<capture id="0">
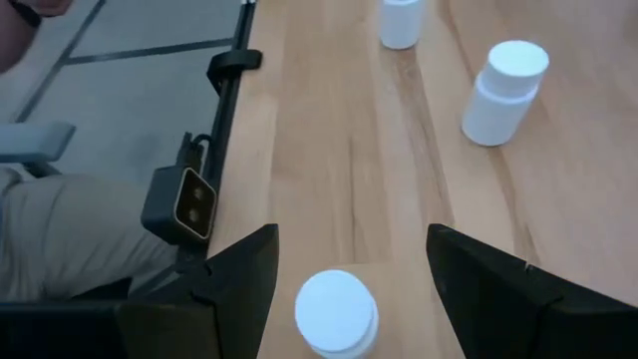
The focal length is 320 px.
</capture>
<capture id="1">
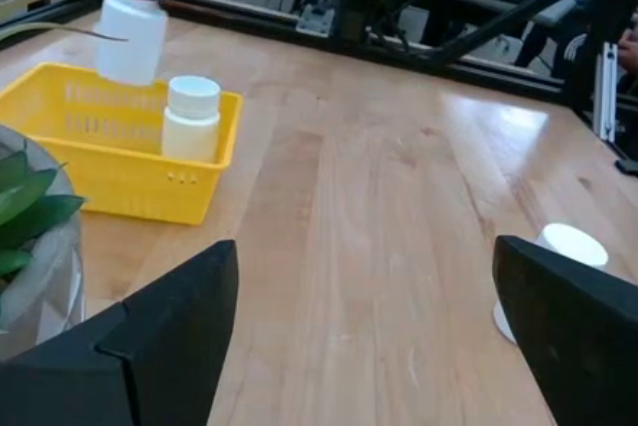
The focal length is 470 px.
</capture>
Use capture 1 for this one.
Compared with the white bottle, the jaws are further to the right in the image.
